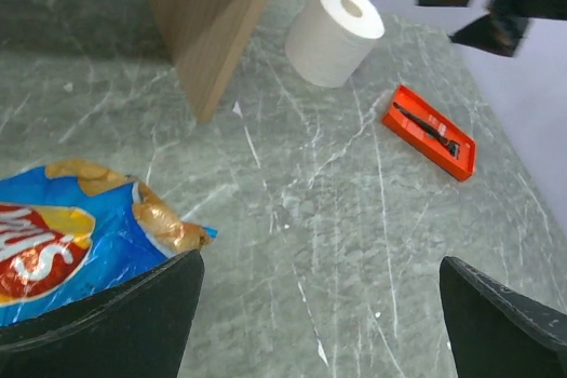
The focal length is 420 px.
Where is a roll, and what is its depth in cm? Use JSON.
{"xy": [338, 27], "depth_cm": 54.7}
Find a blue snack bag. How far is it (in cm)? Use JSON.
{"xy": [79, 227], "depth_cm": 27.3}
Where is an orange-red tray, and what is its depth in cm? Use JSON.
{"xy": [460, 167], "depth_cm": 67.8}
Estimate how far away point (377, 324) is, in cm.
47.1
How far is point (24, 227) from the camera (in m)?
0.269
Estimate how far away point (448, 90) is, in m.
0.838
